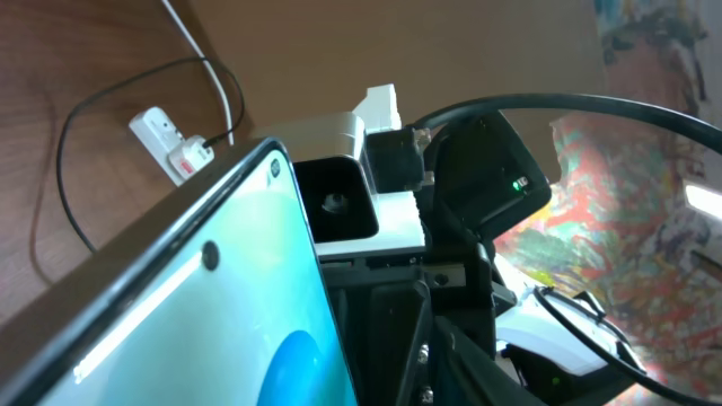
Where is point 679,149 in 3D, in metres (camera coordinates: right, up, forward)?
(2.041, 0.350, 2.319)

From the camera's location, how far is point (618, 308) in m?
2.79

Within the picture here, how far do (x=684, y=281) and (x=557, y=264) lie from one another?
3.137ft

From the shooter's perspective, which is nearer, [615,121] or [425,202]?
[425,202]

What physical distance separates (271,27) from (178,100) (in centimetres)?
29.8

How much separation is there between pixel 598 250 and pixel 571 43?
2327mm

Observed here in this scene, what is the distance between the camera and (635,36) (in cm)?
208.7

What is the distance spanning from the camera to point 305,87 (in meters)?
0.83

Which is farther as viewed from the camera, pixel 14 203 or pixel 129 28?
pixel 129 28

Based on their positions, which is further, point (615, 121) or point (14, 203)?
point (615, 121)

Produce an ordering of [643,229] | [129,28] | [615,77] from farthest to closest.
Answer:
[643,229], [615,77], [129,28]

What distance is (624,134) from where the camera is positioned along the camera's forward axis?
2.31m

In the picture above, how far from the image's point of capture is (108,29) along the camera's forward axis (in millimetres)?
501

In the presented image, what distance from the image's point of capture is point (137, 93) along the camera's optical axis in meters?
0.51

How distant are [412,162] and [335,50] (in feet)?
2.45

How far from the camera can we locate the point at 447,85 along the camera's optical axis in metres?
0.82

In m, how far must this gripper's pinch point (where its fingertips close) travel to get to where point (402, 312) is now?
0.03

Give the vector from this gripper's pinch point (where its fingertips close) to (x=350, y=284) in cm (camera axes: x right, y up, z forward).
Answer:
(-0.3, 0.4, 4.1)

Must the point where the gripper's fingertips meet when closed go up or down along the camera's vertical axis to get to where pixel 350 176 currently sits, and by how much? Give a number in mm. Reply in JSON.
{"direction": "up", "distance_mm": 42}

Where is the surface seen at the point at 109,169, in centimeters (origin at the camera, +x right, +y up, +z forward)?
(-29.2, 4.0, 42.0)

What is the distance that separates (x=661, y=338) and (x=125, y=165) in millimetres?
3788

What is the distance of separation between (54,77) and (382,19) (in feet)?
1.94

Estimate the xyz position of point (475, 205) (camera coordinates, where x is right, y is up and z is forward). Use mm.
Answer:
(64, -1, 205)

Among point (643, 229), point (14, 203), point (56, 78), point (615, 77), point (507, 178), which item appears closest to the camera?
point (507, 178)

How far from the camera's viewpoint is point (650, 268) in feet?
8.70

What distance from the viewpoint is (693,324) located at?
2807mm

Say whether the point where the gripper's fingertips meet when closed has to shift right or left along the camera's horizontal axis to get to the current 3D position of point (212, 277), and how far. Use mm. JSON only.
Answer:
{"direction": "left", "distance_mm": 20}
